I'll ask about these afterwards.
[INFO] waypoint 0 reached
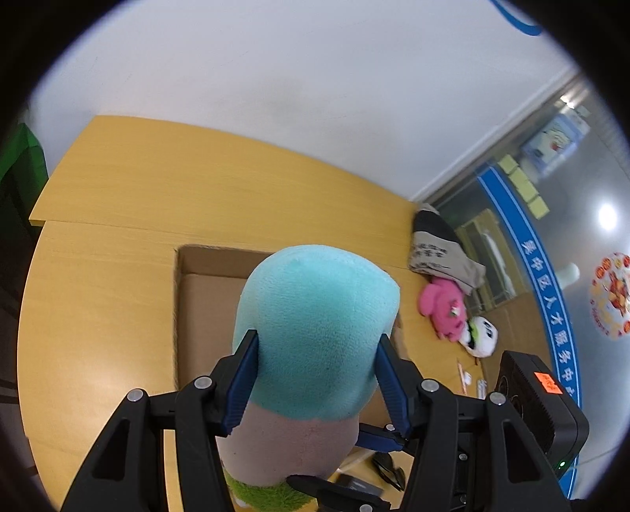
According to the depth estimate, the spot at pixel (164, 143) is 456 millimeters from the camera.
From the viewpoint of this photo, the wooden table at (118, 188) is 347 millimeters away.
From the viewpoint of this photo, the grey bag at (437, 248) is 765 millimeters away.
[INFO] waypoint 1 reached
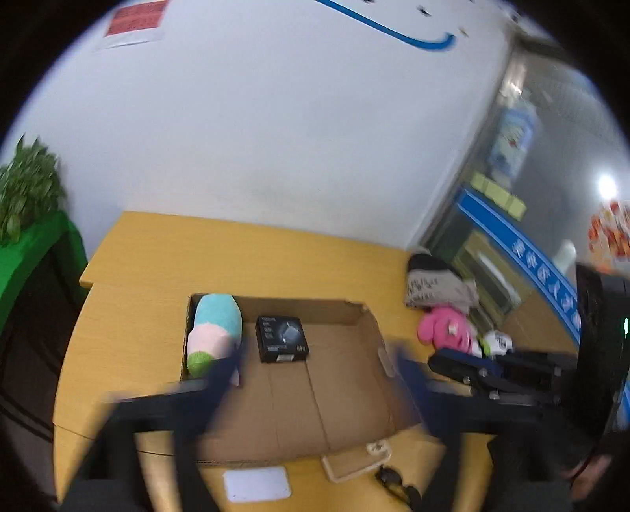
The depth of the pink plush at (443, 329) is 654 millimeters.
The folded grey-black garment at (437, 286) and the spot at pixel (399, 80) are 760 millimeters apart.
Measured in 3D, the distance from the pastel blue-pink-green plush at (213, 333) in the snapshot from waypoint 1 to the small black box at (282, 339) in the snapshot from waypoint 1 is 157 millimeters.
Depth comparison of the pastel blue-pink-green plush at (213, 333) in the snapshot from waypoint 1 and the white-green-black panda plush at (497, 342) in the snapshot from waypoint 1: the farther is the white-green-black panda plush.
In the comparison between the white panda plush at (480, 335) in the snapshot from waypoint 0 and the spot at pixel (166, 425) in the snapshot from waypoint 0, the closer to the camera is the spot at pixel (166, 425) in the snapshot from waypoint 0.
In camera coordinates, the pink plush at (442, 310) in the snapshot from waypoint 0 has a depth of 651 millimeters.
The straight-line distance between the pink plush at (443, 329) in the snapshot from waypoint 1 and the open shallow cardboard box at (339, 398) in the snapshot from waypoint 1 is 399 millimeters.
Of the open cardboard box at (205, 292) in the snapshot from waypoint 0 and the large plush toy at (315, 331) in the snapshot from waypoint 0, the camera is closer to the large plush toy.
